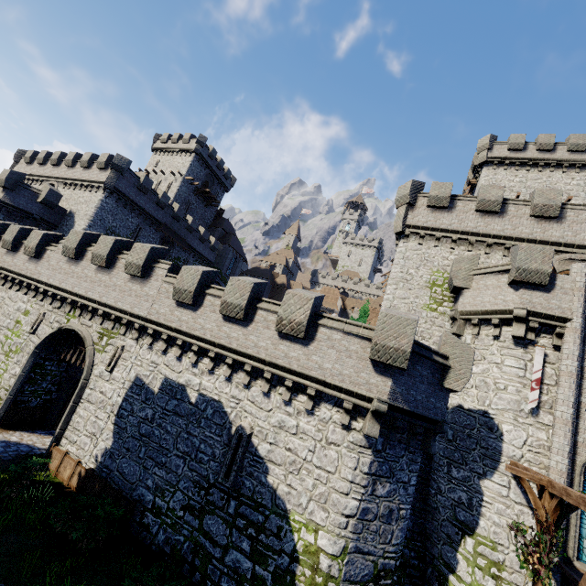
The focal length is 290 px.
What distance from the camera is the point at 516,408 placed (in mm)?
12914

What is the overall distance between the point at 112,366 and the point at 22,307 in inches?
395

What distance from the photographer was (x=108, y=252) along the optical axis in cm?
1719

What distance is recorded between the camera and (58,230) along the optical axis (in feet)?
105

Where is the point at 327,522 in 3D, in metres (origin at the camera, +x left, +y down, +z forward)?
(-1.20, 8.03, 10.26)

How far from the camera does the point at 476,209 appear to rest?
19250mm

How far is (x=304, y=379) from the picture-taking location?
1182 cm

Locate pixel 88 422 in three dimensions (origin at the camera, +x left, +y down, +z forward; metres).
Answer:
(10.31, 6.53, 14.77)

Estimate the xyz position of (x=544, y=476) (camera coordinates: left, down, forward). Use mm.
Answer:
(-8478, 6192, 9883)

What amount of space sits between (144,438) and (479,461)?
15.2 metres

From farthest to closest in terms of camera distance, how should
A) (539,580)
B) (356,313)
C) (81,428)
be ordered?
1. (356,313)
2. (81,428)
3. (539,580)

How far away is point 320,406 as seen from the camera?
38.1 feet

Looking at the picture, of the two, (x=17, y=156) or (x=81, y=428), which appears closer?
(x=81, y=428)

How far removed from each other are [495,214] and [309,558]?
2095 centimetres

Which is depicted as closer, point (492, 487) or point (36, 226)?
point (492, 487)

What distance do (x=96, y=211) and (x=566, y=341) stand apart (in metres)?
39.3

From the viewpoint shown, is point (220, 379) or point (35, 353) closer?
point (220, 379)

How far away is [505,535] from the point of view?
11680 mm

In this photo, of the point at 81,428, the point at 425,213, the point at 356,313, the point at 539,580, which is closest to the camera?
the point at 539,580

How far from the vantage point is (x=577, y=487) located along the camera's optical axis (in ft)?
37.4

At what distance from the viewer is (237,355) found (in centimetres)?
1311

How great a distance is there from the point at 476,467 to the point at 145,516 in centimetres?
1453

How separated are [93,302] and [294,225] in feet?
219
